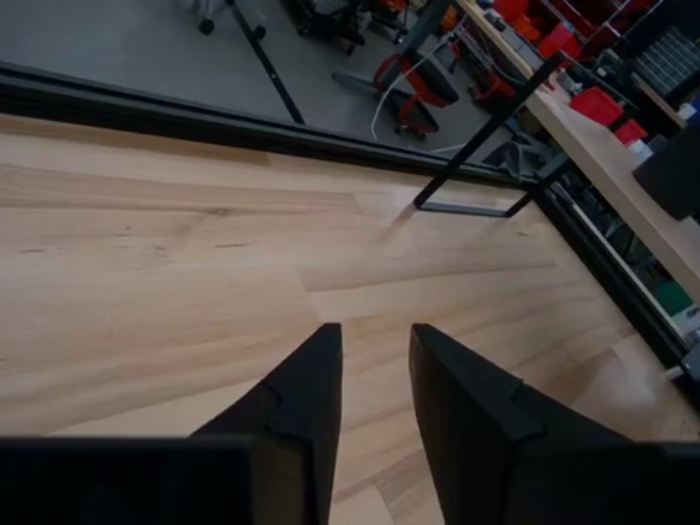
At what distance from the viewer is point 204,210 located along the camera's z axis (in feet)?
0.978

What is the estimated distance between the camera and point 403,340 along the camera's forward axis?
335mm

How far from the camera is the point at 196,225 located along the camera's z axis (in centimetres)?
28.6

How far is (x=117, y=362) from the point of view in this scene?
0.207m

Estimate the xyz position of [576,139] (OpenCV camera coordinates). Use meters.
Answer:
(0.177, -0.096, 0.374)

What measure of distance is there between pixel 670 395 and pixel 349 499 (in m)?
0.508

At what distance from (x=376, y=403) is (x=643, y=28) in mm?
4299

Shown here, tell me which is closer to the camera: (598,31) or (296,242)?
(296,242)

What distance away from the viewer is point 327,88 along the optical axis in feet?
8.490

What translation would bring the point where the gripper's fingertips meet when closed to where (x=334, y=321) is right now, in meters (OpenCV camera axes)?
(-0.017, 0.018, 0.197)

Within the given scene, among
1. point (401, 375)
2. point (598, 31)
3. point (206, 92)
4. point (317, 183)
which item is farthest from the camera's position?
point (598, 31)

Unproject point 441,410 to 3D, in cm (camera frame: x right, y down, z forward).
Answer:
(1.6, 2.6, 8.2)

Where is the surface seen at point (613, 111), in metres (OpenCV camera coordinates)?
(0.998, -0.574, 1.820)

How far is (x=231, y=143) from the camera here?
1.177ft

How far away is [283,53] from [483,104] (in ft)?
5.630

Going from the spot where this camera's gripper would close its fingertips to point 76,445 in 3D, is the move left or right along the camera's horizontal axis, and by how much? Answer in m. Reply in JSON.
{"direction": "left", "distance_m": 0.027}

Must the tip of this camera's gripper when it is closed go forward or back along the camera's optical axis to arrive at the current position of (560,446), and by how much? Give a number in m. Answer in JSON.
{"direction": "back", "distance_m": 0.054}

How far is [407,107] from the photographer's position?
276.2 centimetres

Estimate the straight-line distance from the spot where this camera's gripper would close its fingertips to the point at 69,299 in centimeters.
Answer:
17.0

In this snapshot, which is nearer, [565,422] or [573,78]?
[565,422]

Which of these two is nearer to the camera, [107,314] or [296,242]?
[107,314]

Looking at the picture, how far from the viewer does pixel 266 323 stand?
0.892 feet

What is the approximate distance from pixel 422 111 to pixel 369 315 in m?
2.767

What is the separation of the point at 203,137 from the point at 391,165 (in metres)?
0.215

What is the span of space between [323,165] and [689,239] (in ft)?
1.003

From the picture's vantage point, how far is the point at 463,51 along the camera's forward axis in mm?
3596

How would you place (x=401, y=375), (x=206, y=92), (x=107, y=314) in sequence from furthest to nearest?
1. (x=206, y=92)
2. (x=401, y=375)
3. (x=107, y=314)
